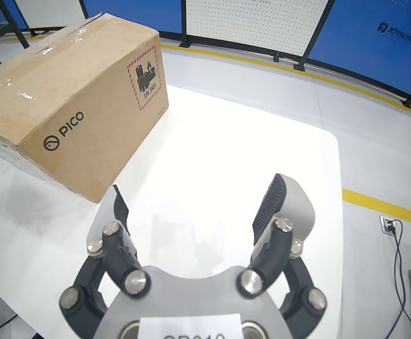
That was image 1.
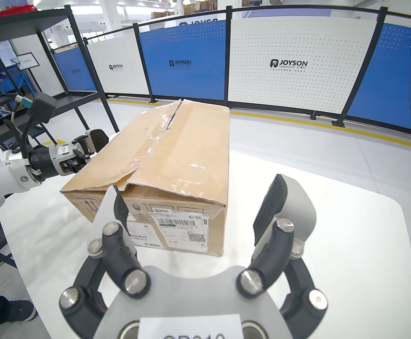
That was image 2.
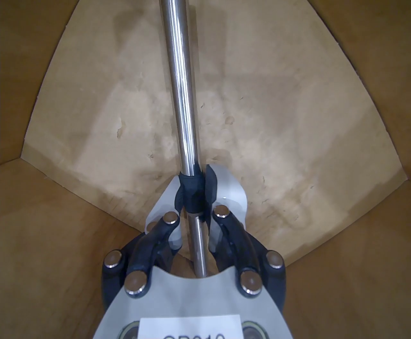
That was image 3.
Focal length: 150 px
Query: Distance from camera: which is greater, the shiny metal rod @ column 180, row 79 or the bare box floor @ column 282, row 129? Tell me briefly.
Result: The bare box floor is further.
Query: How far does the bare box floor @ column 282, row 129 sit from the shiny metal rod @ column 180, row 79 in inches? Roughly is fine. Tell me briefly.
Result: About 3 inches, straight-line.
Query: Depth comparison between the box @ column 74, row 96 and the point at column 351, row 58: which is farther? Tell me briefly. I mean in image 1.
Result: That's the point at column 351, row 58.
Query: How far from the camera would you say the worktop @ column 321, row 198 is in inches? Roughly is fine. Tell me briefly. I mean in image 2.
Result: Roughly 14 inches.
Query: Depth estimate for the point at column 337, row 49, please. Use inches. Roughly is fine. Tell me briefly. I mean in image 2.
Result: Roughly 56 inches from the viewpoint.
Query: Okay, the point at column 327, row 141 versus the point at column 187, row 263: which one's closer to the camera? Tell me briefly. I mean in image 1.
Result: Pretty sure it's the point at column 187, row 263.
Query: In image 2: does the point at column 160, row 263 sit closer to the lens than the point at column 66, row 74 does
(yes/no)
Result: Yes
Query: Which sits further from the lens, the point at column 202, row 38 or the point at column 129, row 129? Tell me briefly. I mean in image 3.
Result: The farther one is the point at column 129, row 129.
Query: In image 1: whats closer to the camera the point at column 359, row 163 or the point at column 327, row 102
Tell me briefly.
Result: Closer: the point at column 359, row 163
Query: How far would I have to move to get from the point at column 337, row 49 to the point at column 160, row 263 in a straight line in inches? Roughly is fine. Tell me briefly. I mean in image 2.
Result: Roughly 94 inches in a straight line.
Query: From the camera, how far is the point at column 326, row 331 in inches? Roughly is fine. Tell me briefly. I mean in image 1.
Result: Estimated at 8 inches.
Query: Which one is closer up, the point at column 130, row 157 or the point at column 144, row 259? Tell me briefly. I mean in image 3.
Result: The point at column 144, row 259 is nearer the lens.
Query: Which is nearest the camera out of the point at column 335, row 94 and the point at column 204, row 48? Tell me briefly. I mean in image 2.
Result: The point at column 335, row 94, it seems.
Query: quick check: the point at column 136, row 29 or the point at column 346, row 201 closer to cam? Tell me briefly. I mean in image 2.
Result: Closer: the point at column 346, row 201
